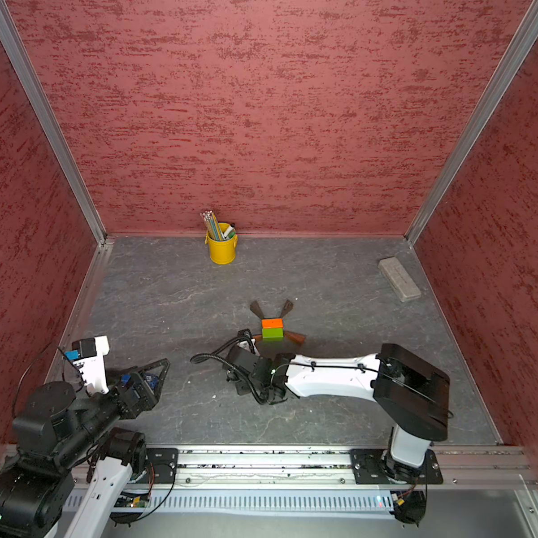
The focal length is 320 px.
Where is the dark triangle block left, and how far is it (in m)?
(255, 306), 1.013 m
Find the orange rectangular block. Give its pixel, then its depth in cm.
(266, 323), 97.2 cm
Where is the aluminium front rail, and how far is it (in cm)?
(197, 467), 76.5 cm
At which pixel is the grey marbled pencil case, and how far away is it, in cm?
(395, 274), 108.6 cm
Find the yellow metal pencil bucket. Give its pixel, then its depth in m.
(222, 252), 1.119 m
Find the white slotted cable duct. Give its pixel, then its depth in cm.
(376, 500), 72.0 cm
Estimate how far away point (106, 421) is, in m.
0.490
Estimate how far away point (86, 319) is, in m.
1.023
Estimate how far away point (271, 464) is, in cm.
77.3
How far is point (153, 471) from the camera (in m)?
0.741
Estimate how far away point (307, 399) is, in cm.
85.9
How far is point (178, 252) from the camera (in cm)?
118.7
